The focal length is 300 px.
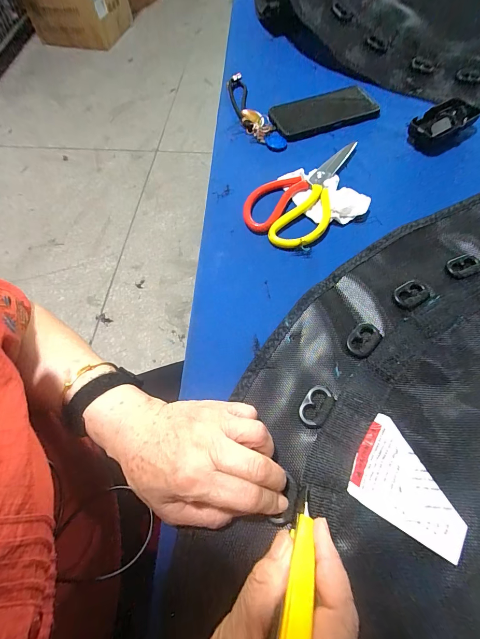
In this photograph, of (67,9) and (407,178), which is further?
(67,9)

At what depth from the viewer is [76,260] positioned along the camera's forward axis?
51.34 inches

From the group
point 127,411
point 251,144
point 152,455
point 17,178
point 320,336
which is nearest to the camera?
point 152,455

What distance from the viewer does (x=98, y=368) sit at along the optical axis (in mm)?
300

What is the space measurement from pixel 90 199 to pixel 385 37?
4.648 ft

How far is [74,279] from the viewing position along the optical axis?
4.162 ft

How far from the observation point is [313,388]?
0.292 meters

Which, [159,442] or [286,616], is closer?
[286,616]

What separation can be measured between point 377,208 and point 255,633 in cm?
43.7

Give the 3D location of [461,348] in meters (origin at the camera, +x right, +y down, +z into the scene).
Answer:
(0.224, 0.030, 0.302)

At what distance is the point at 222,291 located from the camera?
1.175 feet

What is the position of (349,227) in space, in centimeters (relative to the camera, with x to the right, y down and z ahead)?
(14.1, -11.8, 38.3)

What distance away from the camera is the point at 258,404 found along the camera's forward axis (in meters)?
0.293

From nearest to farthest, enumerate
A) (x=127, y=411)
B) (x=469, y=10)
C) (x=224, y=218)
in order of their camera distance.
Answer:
(x=127, y=411), (x=224, y=218), (x=469, y=10)

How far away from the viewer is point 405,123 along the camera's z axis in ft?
1.532

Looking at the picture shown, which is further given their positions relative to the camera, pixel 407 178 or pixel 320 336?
pixel 407 178

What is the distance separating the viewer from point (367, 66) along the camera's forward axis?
52.9 cm

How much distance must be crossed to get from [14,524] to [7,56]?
2.759 metres

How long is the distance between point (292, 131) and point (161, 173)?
1298 millimetres

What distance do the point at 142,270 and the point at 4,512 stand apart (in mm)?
1180

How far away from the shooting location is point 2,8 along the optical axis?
1780mm

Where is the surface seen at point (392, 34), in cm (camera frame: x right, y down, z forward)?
(27.6, -51.5, 53.9)

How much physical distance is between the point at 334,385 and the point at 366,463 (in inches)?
2.82
